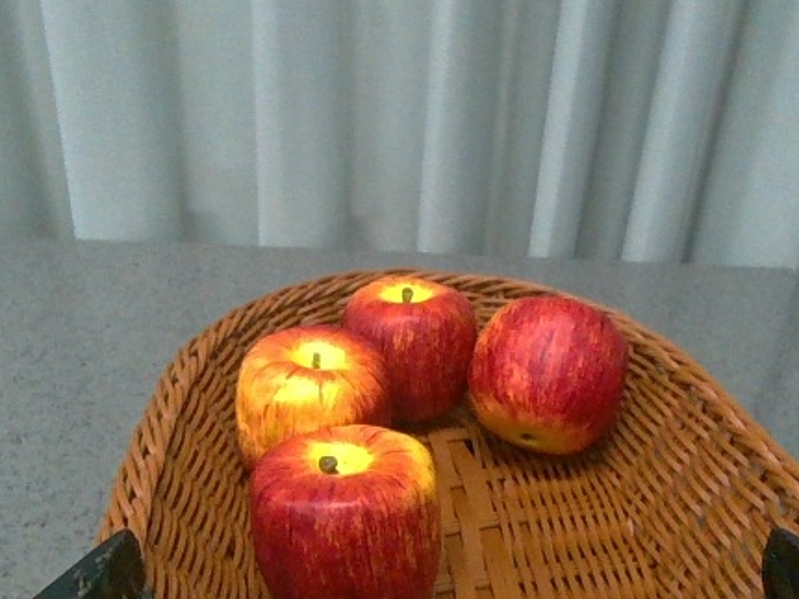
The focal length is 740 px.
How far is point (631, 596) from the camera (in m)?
0.284
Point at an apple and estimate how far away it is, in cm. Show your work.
Position in the image: (343, 496)
Opposite edges: (251, 528), (438, 528)
Span in pixels = 438 − 251 = 187 px
Actual span ≈ 6.3 cm
Depth = focal length × actual span / span in pixels = 740 × 6.3 / 187 = 24.9 cm
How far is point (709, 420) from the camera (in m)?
0.309
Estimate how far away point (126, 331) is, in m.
0.496
